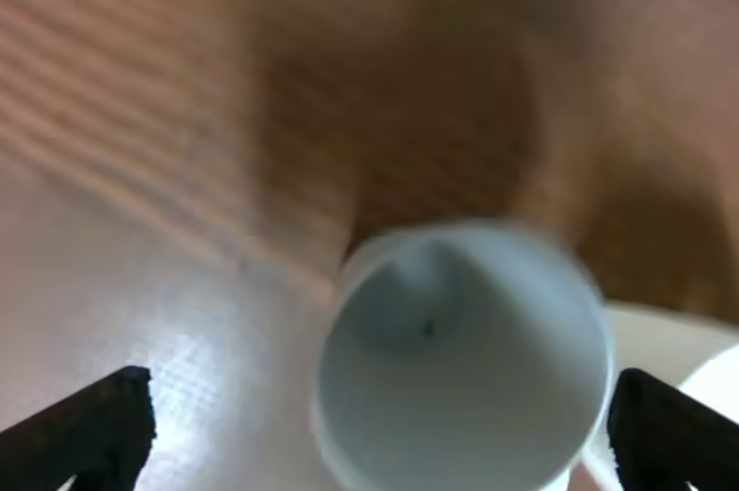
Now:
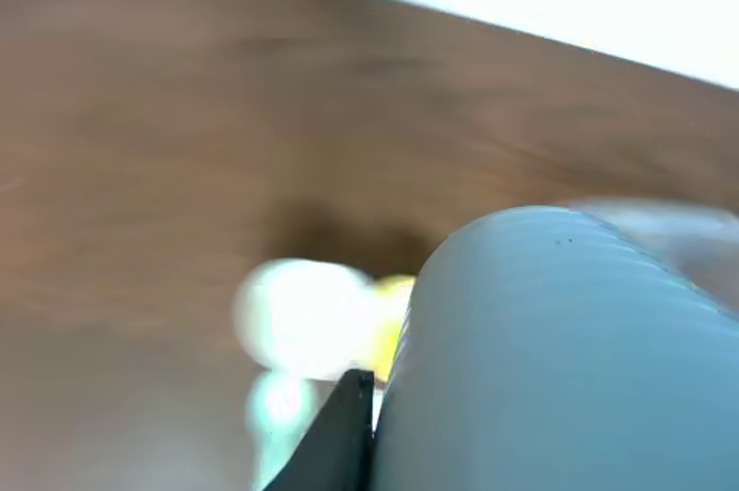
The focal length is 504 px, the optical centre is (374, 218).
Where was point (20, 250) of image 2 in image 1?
[127, 83]
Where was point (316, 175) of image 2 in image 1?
[693, 103]
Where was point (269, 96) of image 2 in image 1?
out of view
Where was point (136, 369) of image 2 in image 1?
[286, 370]
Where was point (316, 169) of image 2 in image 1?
[698, 90]
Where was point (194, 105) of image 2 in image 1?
out of view
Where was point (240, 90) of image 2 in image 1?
out of view
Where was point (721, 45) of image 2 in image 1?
out of view
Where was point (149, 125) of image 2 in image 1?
out of view
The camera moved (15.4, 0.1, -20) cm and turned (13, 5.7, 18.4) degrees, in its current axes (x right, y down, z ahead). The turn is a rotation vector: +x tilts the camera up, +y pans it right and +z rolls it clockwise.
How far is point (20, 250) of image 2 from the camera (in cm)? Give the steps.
In image 1: (127, 83)
Lens distortion: small
Corrected for the turn = (127, 83) rotated by (-13, -5.7, -18.4) degrees = (53, 290)
Parallax in y = 290 - 250 = 40 px
Pixels from centre = 290 - 218 = 72 px
Depth = (focal length * move down - pixels from centre * move ahead) / parallax = (504 * 0.1 - 72 * (-20)) / 40 = (50.4 - (-1440)) / 40 = 1490.4 / 40 = 37.3 cm
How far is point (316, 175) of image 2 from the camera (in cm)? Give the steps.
In image 1: (693, 103)
Lens distortion: small
Corrected for the turn = (693, 103) rotated by (-13, -5.7, -18.4) degrees = (586, 142)
Parallax in x = 586 - 316 = 270 px
Pixels from centre = 586 - 374 = 212 px
Depth = (focal length * move right - pixels from centre * move ahead) / parallax = (504 * 15.4 - 212 * (-20)) / 270 = (7761.6 - (-4240)) / 270 = 12001.6 / 270 = 44.5 cm
